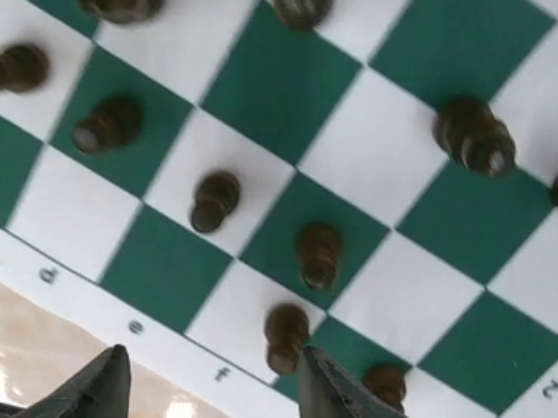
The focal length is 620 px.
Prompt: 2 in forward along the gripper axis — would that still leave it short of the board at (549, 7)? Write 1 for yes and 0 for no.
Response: 1

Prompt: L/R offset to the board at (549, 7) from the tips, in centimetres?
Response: right by 9.2 cm

